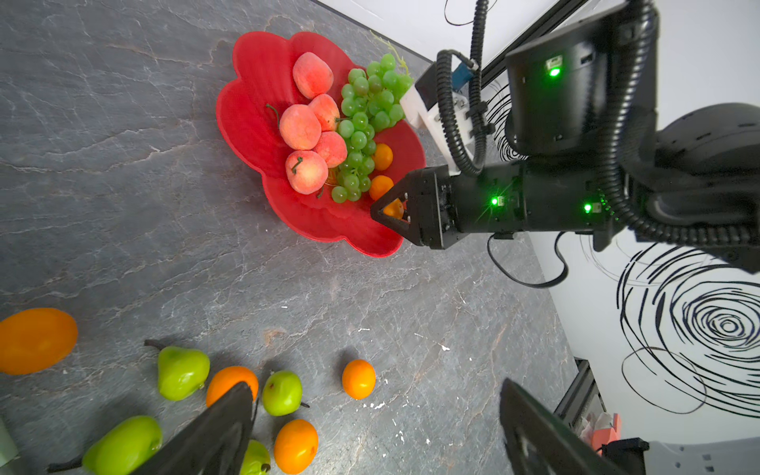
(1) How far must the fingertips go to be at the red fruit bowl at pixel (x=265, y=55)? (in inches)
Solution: 12.0
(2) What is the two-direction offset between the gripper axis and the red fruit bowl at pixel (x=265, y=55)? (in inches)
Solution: 4.4 to the left, then 4.8 up
